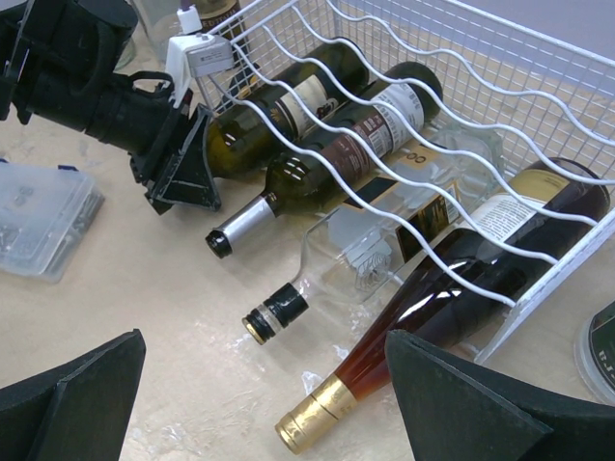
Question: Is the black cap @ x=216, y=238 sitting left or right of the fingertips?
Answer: Relative to the end effector, the black cap @ x=216, y=238 falls on the left.

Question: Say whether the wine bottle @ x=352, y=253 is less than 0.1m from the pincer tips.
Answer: no

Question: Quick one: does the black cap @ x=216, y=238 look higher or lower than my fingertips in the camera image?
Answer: In the camera image, the black cap @ x=216, y=238 appears higher than the fingertips.

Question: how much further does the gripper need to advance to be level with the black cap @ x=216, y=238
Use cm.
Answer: The remaining forward travel before the fingers are even with the black cap @ x=216, y=238 is 21.3cm.

